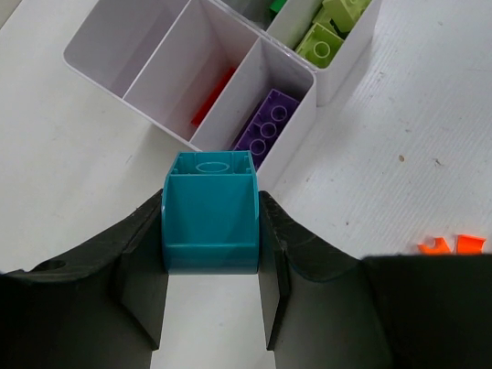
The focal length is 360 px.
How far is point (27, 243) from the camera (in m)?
0.370
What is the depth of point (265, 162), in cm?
25.4
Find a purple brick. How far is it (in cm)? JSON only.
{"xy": [273, 113], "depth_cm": 29.1}
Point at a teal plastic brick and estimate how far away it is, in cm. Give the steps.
Pixel: (210, 190)
Edge pixels: (162, 212), (258, 212)
Size in pixels = 258 - 162 = 96 px
True size ~ 3.3 cm
Depth = focal length * true size / size in pixels = 360 * 3.3 / 96 = 12.4 cm
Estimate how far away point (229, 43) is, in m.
0.296
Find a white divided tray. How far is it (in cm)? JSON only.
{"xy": [180, 18], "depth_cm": 25.1}
